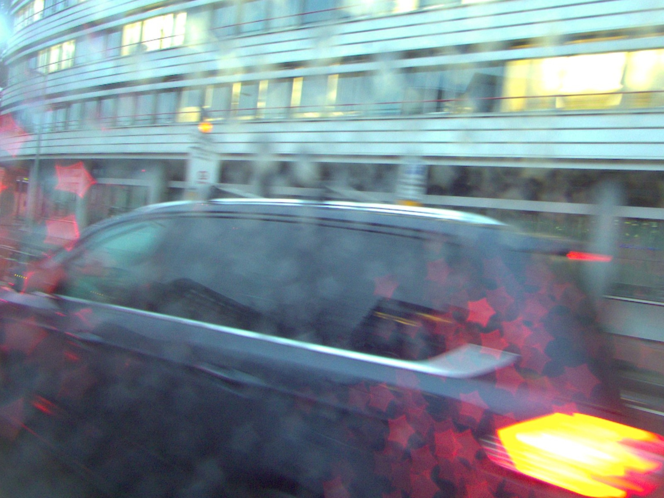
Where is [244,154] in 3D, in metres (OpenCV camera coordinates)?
(-3.12, -3.24, 14.87)

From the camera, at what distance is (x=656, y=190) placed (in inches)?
433

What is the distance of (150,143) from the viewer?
1370cm

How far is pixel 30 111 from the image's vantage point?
30.0 m

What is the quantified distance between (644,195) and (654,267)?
195 cm

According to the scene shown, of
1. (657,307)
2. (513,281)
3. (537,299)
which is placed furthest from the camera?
(657,307)

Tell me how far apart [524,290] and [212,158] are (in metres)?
14.6

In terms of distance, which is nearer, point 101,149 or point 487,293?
point 487,293

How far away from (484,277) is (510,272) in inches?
6.0

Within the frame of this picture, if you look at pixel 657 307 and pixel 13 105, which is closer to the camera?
pixel 657 307

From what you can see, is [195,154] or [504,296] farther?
[195,154]

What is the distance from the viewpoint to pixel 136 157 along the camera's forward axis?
13512 mm

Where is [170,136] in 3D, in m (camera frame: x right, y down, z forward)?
(-5.31, -3.57, 13.84)

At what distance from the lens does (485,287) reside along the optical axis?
1.37 meters

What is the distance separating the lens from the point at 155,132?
13.7 meters

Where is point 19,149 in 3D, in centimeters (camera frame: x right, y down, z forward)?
(-2186, -667, 2973)

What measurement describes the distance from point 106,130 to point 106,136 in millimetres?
298

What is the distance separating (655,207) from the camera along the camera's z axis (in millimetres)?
10978

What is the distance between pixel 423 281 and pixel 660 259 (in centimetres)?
1302

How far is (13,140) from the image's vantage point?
30.0 meters

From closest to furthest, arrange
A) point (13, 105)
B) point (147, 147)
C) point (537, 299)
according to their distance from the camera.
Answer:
point (537, 299), point (147, 147), point (13, 105)

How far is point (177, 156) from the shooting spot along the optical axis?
45.8 feet

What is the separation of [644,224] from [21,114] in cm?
3692
